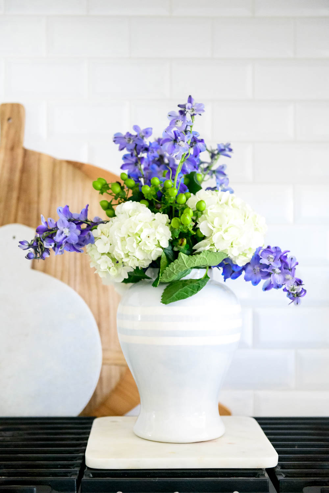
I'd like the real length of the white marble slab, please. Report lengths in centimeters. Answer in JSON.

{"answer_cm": 28.3}

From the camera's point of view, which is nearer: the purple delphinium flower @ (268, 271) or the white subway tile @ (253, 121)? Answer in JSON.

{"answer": "purple delphinium flower"}

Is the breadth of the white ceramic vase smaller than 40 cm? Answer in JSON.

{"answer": true}

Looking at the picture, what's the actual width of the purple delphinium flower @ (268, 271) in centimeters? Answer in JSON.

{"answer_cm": 6.9}

